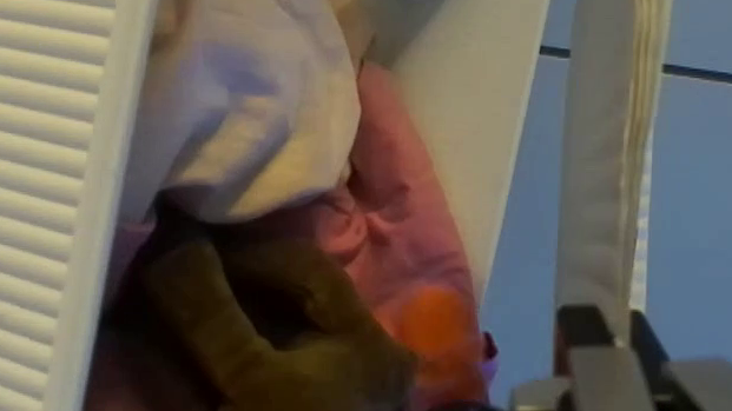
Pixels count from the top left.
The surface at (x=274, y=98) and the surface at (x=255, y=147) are 0.023 metres apart.
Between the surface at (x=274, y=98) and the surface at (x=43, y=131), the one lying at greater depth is the surface at (x=274, y=98).
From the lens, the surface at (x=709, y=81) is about 0.741 metres away.
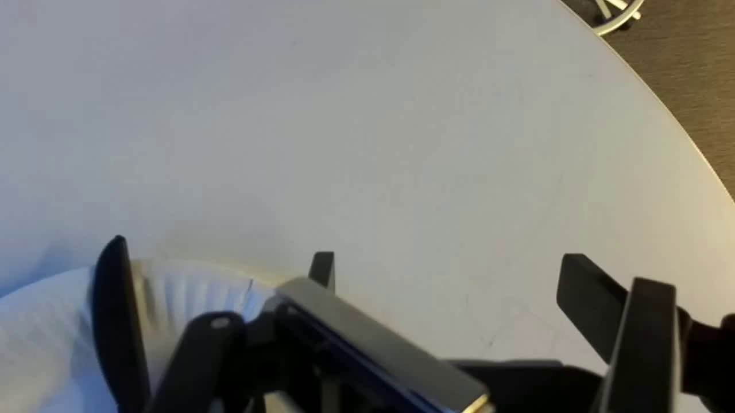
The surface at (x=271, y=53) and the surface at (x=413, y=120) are 0.076 metres apart.
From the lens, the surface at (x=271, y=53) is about 0.202 metres away.
